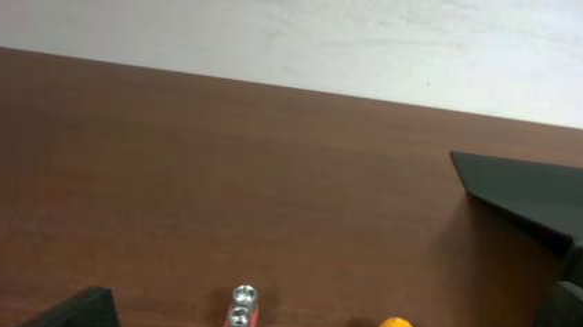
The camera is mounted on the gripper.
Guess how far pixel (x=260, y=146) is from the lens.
The camera is 19.0 inches from pixel (x=260, y=146).
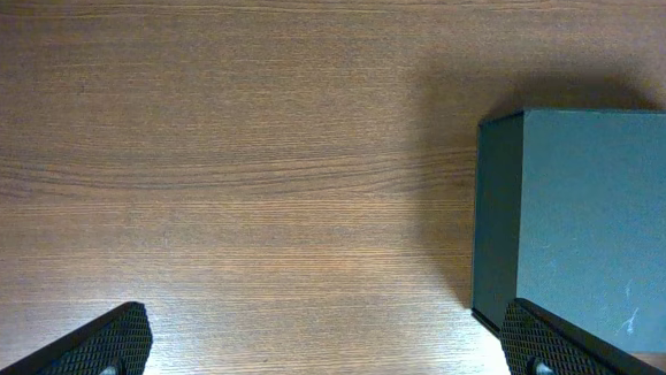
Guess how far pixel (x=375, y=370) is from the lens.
The camera is 14.3 inches from pixel (x=375, y=370).
